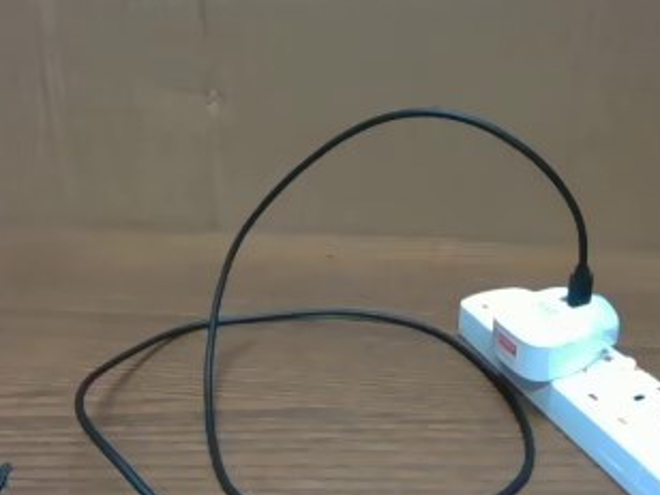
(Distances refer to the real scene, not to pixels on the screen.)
range the spot at (x=247, y=84) to the spot at (x=478, y=273) ... 9.9 inches.
range the brown cardboard wall at (x=361, y=56) to the spot at (x=425, y=118) ... 2.9 inches.
range the spot at (x=260, y=431) to the spot at (x=198, y=438) ... 1.3 inches.
range the spot at (x=305, y=367) to the spot at (x=157, y=311) ... 5.2 inches.
distance camera to the spot at (x=198, y=438) ... 15.1 inches.
sensor-to-brown cardboard wall at (x=361, y=56) distance ... 22.8 inches.
the spot at (x=157, y=311) distance from viewpoint ... 20.2 inches.
